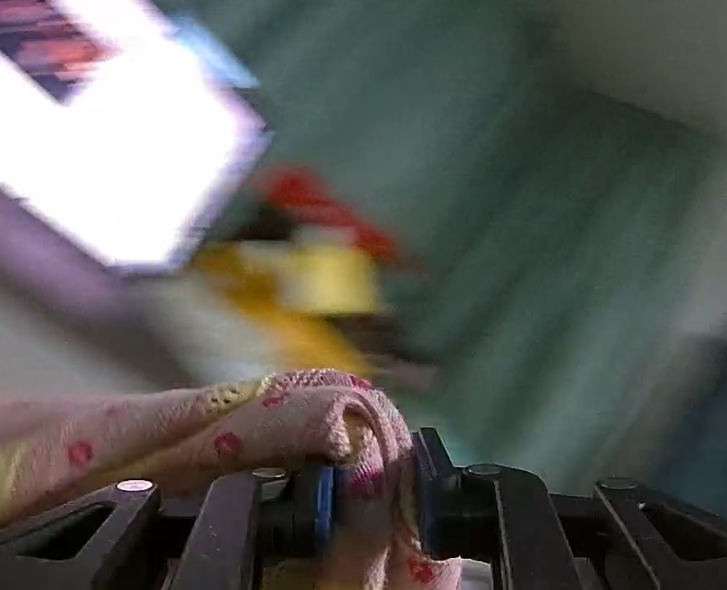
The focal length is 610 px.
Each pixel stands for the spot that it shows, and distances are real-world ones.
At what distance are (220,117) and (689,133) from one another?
1648mm

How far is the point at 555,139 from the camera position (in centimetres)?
180.1

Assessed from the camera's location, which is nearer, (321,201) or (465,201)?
(321,201)

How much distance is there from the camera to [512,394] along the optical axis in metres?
1.55

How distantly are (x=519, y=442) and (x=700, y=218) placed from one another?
839 millimetres

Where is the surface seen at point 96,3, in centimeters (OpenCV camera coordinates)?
(-22.5, -24.4, 44.2)

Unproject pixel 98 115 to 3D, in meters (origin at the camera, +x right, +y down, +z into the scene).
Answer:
(-0.222, -0.150, 0.468)

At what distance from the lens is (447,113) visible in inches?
59.74

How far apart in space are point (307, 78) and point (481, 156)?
0.69m

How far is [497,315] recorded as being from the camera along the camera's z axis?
1647mm

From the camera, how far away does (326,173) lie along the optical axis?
4.280 ft

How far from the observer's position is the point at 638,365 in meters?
1.52

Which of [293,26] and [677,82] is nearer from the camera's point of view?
[293,26]

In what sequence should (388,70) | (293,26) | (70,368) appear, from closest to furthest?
(70,368), (293,26), (388,70)

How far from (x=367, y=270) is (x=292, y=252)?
0.16 m

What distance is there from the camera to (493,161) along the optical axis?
1.75m

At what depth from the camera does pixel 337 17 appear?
44.92 inches

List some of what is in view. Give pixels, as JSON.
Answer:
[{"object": "pink knitted sweater", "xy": [66, 449]}]
